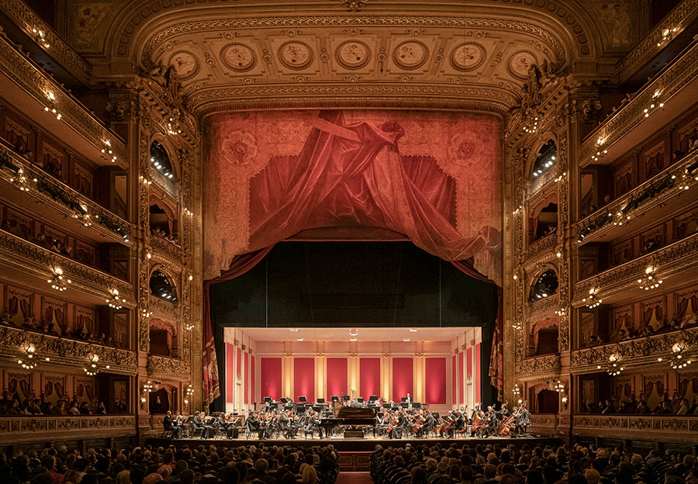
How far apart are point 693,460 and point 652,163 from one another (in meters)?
13.9

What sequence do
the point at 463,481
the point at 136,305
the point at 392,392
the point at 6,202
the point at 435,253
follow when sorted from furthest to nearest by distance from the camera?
the point at 392,392 > the point at 435,253 > the point at 136,305 > the point at 6,202 > the point at 463,481

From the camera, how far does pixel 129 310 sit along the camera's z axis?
27250 millimetres

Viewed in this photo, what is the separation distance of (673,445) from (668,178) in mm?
6831

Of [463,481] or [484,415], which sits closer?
[463,481]

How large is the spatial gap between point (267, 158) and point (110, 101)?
305 inches

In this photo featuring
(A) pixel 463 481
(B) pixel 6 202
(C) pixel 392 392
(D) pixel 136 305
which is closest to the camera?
(A) pixel 463 481

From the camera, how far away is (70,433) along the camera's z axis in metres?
22.4

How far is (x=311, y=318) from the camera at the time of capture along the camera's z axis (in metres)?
35.3

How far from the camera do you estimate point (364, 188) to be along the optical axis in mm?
33375

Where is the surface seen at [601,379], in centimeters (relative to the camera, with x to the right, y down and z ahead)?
(809, 441, 2614)

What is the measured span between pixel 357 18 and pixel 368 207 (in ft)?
27.3

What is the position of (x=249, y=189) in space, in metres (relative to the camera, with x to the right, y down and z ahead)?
(-4.08, -2.14, 33.44)

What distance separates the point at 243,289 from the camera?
1387 inches

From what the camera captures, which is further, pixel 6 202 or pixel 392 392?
pixel 392 392

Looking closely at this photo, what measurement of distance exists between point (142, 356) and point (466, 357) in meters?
17.3

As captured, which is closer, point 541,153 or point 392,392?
point 541,153

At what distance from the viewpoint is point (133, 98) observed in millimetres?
27734

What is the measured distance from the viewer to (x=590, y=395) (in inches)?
1030

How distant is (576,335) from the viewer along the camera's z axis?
26359 millimetres

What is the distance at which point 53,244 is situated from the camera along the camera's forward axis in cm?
2367

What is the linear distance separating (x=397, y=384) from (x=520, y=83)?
17.7 m

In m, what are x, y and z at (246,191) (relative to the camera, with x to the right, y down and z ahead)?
(-4.21, -2.05, 33.47)
